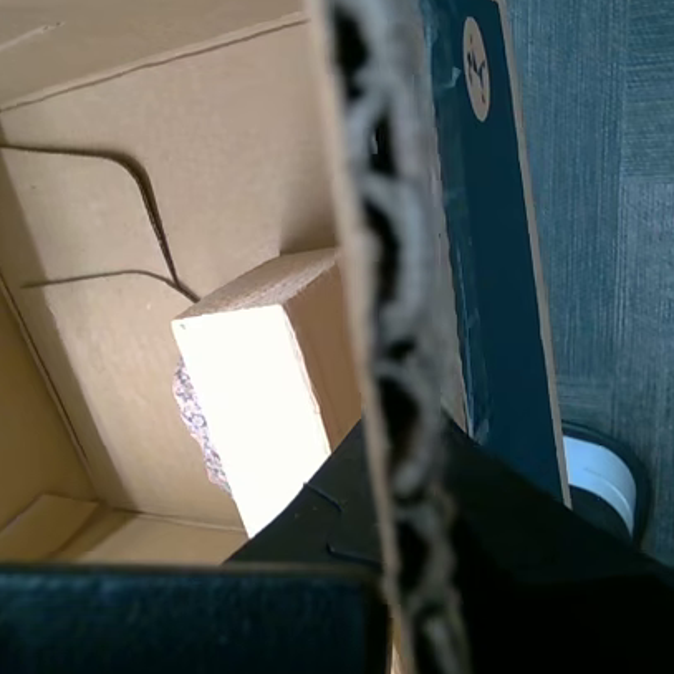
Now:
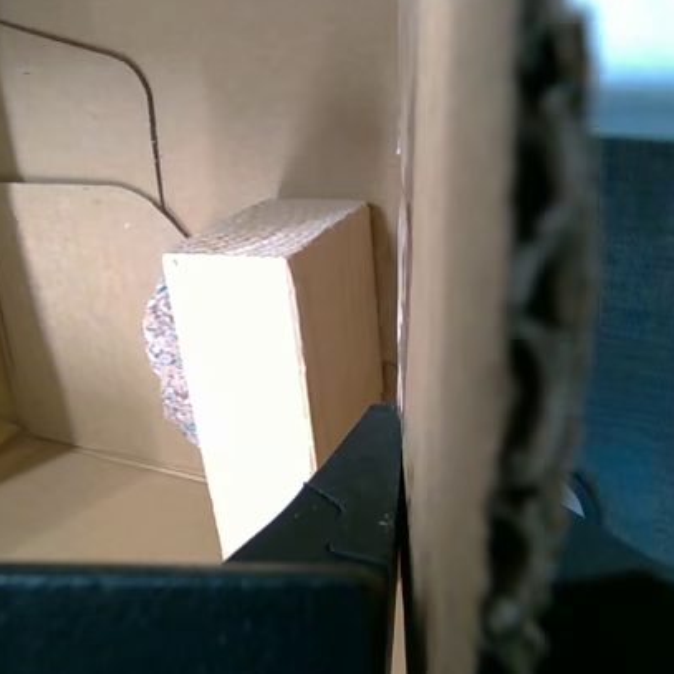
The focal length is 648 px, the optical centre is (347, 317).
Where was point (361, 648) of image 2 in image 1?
on the gripper
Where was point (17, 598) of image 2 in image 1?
on the gripper
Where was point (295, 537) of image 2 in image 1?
on the gripper
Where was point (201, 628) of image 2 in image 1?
on the gripper
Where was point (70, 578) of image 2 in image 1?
on the gripper
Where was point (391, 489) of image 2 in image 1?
on the gripper
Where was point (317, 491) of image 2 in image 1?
on the gripper
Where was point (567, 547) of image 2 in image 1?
on the gripper
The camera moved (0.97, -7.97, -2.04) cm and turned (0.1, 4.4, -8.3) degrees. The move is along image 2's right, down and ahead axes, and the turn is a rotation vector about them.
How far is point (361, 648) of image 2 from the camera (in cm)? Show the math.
In image 1: it moves with the camera, so can't triangulate
Depth ~ 3.6 cm
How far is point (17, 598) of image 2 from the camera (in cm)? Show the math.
In image 1: it moves with the camera, so can't triangulate
Depth ~ 3.5 cm
